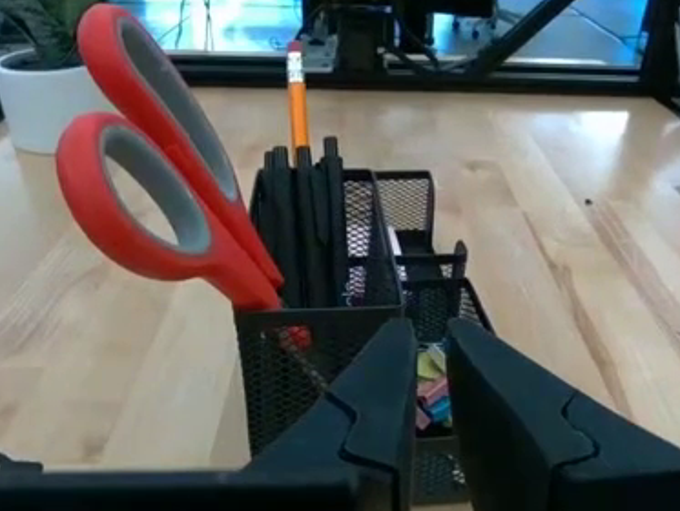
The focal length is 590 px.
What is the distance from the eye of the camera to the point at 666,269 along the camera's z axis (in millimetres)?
384

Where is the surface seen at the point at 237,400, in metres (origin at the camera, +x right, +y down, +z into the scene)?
(-0.049, 0.071, 0.293)

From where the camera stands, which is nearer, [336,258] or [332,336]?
[332,336]

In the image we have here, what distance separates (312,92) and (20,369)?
1.583 feet

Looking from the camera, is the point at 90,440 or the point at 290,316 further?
the point at 90,440

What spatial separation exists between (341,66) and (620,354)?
51.1 centimetres

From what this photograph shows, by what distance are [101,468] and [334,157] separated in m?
0.169

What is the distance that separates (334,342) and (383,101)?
513 millimetres

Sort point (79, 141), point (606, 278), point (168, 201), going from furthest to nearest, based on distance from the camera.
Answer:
point (606, 278) → point (168, 201) → point (79, 141)

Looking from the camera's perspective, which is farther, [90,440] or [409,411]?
[90,440]

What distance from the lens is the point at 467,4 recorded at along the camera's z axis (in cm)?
104.9

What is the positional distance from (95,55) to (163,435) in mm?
185

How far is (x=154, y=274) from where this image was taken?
5.62 inches

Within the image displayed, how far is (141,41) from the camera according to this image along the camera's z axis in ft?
0.534

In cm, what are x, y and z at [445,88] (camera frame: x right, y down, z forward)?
(12.9, -20.3, 70.6)

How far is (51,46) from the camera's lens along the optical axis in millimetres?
517

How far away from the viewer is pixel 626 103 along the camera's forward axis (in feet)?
2.221

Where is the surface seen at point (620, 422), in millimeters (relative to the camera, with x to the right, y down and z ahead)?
(32, 19, 66)

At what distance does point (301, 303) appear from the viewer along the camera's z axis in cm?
24.0

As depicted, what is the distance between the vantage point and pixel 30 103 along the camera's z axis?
1.695ft

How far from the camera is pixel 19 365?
1.033 feet

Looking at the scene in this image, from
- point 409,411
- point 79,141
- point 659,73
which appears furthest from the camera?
point 659,73

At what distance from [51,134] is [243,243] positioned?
0.422m
